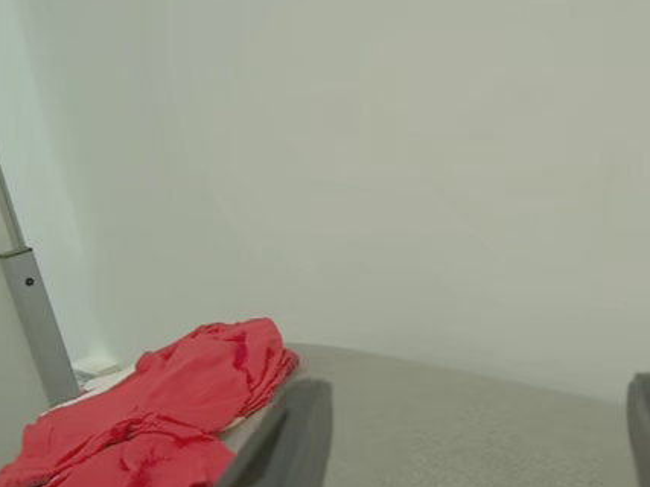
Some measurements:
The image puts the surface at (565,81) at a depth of 0.59 m.
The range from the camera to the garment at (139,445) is 0.47 m.
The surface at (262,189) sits 0.89 m from the camera.
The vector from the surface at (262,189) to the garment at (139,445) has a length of 0.46 m.
